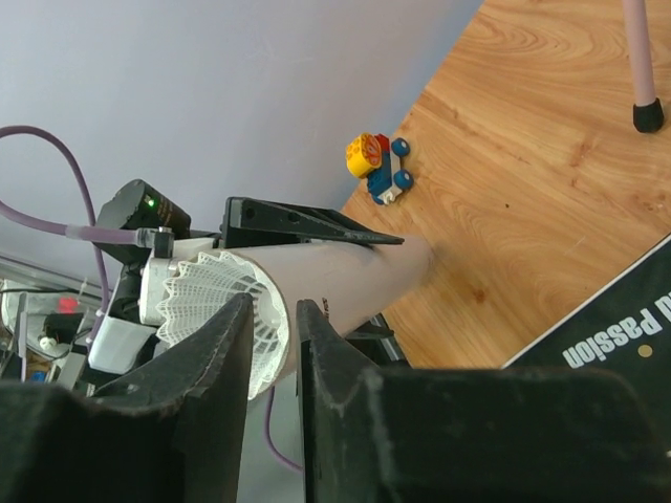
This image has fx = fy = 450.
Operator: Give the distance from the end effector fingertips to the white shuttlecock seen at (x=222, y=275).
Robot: Estimated at 5.9cm.
